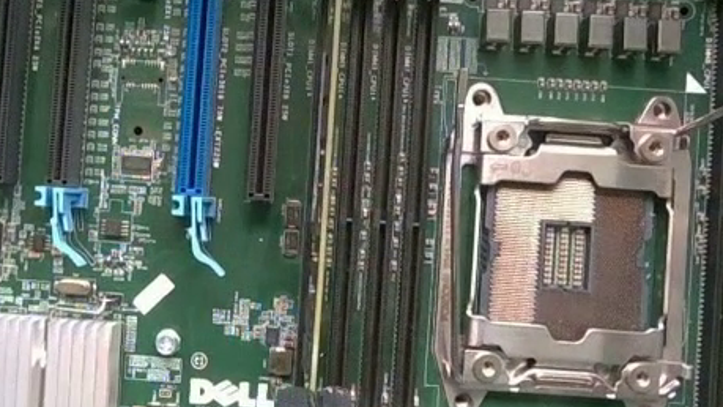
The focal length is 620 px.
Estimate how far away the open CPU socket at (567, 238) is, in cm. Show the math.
Real size ≈ 8.4 cm
Edges: (560, 394), (574, 120)
Apparent size = √((574 - 560)² + (394 - 120)²) = 274 px
Depth = focal length × real size / apparent size = 620 × 8.4 / 274 = 19.0 cm
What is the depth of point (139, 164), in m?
0.196
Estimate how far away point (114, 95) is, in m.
0.197
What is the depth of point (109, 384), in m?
0.188
